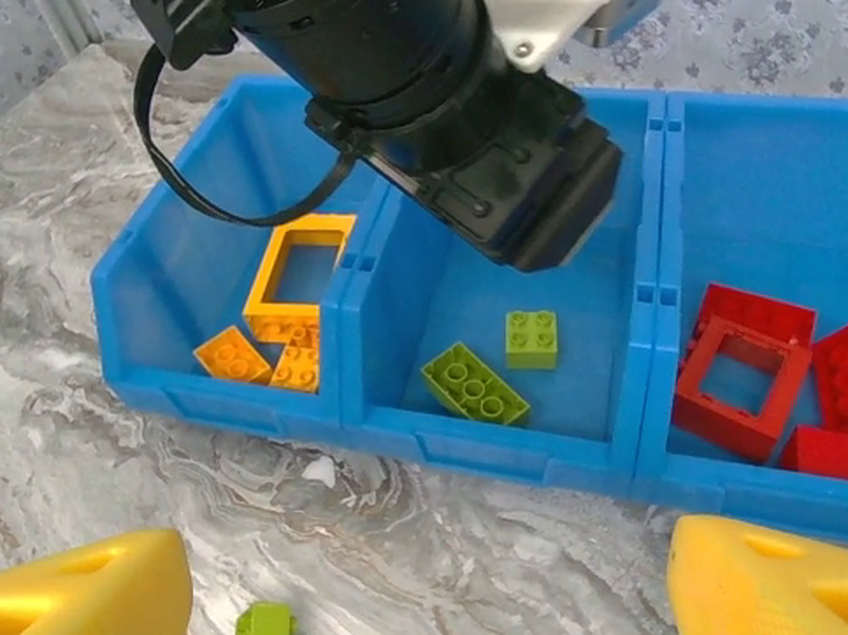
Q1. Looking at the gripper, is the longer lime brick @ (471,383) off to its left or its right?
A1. Right

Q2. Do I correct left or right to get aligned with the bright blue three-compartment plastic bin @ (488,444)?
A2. Right

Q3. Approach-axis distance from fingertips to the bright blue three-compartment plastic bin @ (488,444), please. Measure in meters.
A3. ~0.215 m

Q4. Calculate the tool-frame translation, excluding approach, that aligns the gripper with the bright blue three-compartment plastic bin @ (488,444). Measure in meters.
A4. 0.035 m right, 0.146 m down

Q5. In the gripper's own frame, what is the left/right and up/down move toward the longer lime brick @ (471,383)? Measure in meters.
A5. 0.031 m right, 0.152 m down

